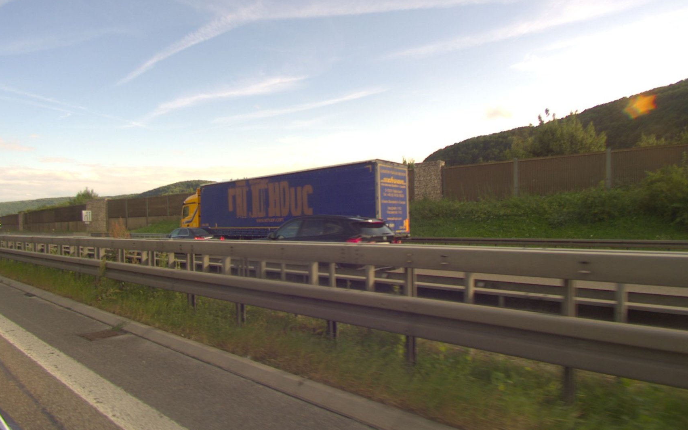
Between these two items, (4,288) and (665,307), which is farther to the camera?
(4,288)

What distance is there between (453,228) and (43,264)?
10.2 meters

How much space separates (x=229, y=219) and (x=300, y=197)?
19.7 feet

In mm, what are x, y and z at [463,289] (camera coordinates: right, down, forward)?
(1335, 809, 4579)

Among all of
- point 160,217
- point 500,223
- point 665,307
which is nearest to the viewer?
point 665,307

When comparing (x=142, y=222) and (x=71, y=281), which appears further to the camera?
(x=142, y=222)

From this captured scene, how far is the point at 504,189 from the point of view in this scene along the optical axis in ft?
90.8

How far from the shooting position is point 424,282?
529 centimetres

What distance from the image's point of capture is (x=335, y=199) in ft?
59.8

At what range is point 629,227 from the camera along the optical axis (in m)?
20.4

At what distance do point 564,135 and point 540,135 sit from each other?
3145 millimetres

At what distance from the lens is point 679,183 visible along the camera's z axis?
1972 centimetres

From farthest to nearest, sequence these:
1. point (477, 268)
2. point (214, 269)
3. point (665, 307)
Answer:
point (214, 269) → point (665, 307) → point (477, 268)

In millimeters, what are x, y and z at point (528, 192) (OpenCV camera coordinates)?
(11905, -1420, 26812)

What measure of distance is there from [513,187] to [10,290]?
2663cm

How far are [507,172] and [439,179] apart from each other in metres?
12.3

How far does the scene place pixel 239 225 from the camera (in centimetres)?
2264

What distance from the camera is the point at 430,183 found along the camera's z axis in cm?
1656

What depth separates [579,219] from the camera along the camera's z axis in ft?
72.9

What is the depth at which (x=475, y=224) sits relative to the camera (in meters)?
25.6

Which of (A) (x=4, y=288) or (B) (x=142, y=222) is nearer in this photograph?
(A) (x=4, y=288)

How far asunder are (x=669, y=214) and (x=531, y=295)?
67.8 ft

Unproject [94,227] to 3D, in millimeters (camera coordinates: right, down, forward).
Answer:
(-39979, 1879, 62469)
